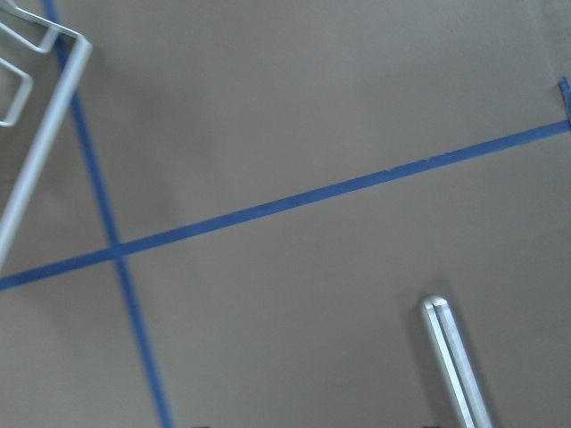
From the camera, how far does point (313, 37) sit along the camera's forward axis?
0.38 m

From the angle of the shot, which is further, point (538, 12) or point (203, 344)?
point (538, 12)

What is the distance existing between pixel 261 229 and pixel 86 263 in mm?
154

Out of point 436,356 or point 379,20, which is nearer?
point 436,356

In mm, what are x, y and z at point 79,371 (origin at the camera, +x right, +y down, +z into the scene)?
(-175, 132, 351)

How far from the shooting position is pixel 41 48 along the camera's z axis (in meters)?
0.38

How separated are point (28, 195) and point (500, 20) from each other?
0.46m

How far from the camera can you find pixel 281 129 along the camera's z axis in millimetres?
375

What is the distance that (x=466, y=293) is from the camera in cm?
36.0

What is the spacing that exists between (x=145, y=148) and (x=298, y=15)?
187 millimetres

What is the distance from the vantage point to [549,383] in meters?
0.35

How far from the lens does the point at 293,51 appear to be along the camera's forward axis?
38.3 centimetres

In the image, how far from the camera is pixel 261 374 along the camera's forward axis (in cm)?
35.3

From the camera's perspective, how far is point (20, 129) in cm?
36.8

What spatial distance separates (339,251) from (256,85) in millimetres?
168

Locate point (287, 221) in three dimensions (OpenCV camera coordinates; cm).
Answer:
(0.2, 0.5, 36.6)

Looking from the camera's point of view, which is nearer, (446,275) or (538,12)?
(446,275)

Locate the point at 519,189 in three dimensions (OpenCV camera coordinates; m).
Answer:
(0.209, -0.024, 0.371)

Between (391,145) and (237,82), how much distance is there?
0.15 m

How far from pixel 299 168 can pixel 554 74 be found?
0.830ft

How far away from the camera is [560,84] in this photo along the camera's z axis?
0.38 m
